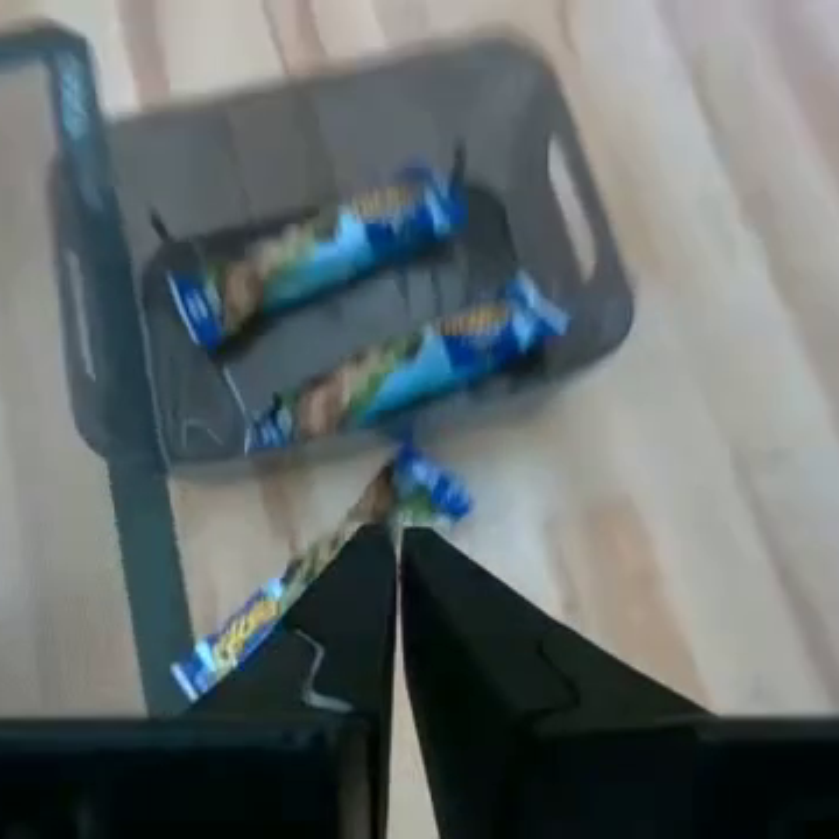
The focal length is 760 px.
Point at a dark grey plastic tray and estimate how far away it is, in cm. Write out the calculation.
Location: (222, 164)
Edge pixels: (69, 320), (599, 201)
Size in pixels = sqrt((599 - 69)^2 + (320 - 201)^2) = 543 px
Real size ≈ 23.7 cm
Distance from the camera = focal length * real size / size in pixels = 760 * 23.7 / 543 = 33.2 cm
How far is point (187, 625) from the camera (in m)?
0.316
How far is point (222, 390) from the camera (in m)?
0.337
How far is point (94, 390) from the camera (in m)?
0.345
